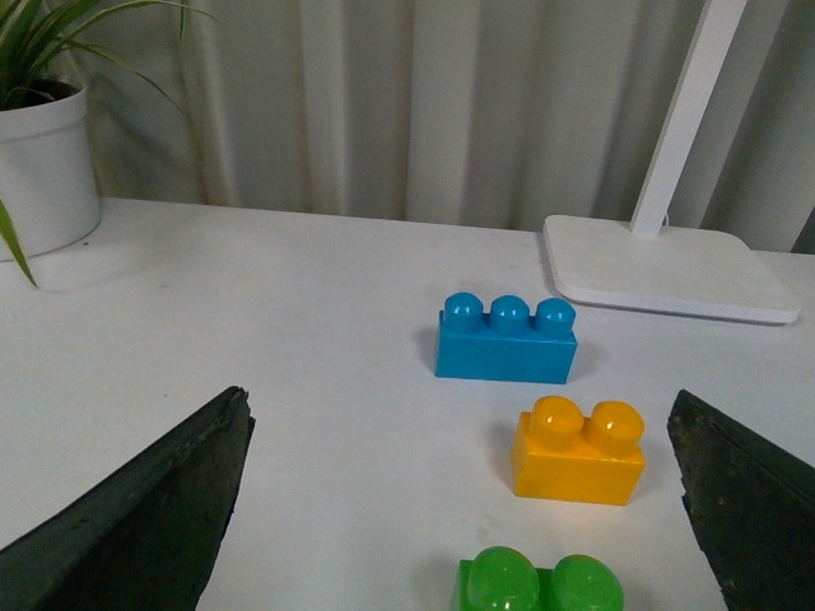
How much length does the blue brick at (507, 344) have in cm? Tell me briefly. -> 9.5 cm, roughly.
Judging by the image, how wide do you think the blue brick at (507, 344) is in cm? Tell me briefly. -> Around 6.2 cm across.
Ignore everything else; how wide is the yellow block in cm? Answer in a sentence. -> My estimate is 6.7 cm.
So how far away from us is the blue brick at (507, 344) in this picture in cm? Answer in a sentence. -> The depth is 35.1 cm.
